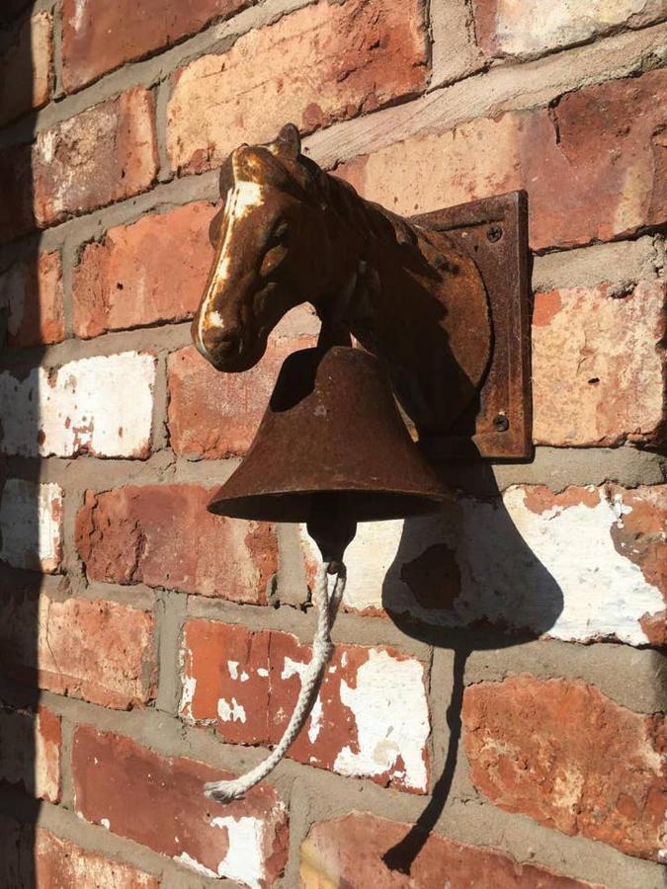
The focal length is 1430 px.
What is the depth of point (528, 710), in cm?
75.5
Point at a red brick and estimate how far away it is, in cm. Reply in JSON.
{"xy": [343, 709], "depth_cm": 83.5}
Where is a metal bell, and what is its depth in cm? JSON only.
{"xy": [331, 452], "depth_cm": 68.6}
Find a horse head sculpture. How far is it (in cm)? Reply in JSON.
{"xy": [341, 279], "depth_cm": 70.0}
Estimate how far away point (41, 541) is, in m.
1.062
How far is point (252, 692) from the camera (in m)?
0.890
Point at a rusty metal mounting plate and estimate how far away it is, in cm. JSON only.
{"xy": [510, 328], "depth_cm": 76.5}
